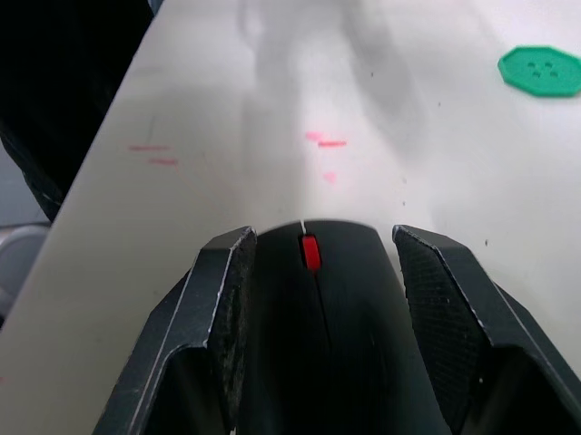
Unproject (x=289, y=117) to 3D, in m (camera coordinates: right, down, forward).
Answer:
(0.001, -0.052, 0.196)

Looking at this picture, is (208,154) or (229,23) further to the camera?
(229,23)

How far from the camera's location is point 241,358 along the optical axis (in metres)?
0.07

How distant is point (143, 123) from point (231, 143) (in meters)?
0.06

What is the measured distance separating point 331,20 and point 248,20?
63 mm

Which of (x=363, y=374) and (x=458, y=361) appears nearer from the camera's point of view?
(x=458, y=361)

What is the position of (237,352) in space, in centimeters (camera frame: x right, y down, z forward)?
(-1.0, 2.8, 6.9)

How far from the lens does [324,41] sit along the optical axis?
238 millimetres

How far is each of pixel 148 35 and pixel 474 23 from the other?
0.24m

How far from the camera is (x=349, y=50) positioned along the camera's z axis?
23.0cm

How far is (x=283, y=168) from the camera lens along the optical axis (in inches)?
6.85

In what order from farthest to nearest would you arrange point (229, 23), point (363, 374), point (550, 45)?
point (229, 23), point (550, 45), point (363, 374)

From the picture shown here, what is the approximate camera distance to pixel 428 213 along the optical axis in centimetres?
15.1

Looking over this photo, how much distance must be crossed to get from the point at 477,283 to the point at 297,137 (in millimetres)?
136

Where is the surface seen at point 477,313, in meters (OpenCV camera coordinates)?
(0.033, 0.017, 0.059)

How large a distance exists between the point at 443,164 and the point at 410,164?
0.01m

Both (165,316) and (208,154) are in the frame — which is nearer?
(165,316)

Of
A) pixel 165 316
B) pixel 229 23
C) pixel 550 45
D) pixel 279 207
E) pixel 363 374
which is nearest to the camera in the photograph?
pixel 165 316

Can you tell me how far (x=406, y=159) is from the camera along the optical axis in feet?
0.56

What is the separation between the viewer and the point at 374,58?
22.2 cm

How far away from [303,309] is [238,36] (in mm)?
222

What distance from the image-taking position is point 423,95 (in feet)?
0.65

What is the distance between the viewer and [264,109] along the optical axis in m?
0.20
